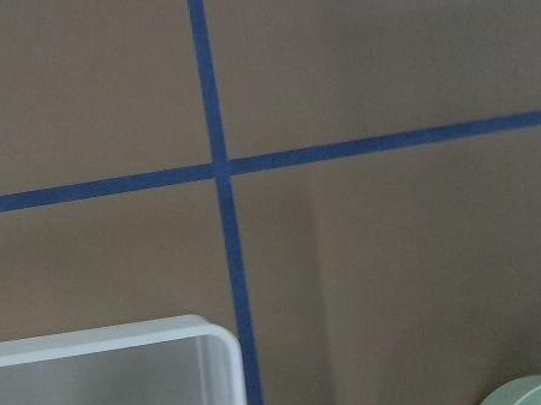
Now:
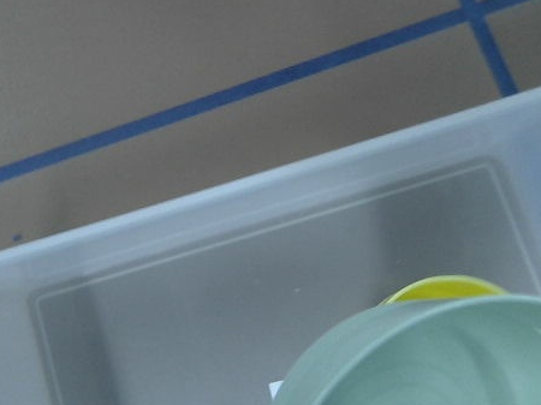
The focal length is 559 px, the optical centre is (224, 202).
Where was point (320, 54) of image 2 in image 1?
[64, 183]
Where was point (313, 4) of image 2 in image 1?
[67, 128]
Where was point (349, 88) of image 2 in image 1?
[87, 224]
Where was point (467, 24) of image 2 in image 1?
[212, 181]
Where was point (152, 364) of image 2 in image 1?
out of view
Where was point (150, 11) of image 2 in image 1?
out of view
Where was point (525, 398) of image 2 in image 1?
out of view
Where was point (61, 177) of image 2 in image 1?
out of view
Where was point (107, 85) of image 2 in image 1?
out of view
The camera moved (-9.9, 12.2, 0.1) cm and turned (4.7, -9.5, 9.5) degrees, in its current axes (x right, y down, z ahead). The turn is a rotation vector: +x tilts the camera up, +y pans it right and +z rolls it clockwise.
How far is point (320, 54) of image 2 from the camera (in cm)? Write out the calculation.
Same point in image 1: (64, 183)
Lens distortion: small
With the camera's turn undone = (64, 183) rotated by (-4.7, 9.5, -9.5) degrees = (163, 247)
Disparity in y = 247 - 54 = 193 px
Pixels from centre = 247 - 202 = 45 px
Depth = (focal length × move down - pixels from centre × move ahead) / disparity = (559 × 12.2 - 45 × 0.1) / 193 = (6819.8 - 4.5) / 193 = 6815.3 / 193 = 35.3 cm
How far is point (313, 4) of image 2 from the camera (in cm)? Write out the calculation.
Same point in image 1: (67, 128)
Lens distortion: small
With the camera's turn undone = (67, 128) rotated by (-4.7, 9.5, -9.5) degrees = (158, 194)
Disparity in y = 194 - 4 = 190 px
Pixels from centre = 194 - 202 = -8 px
Depth = (focal length × move down - pixels from centre × move ahead) / disparity = (559 × 12.2 - (-8) × 0.1) / 190 = (6819.8 - (-0.8)) / 190 = 6820.6 / 190 = 35.9 cm
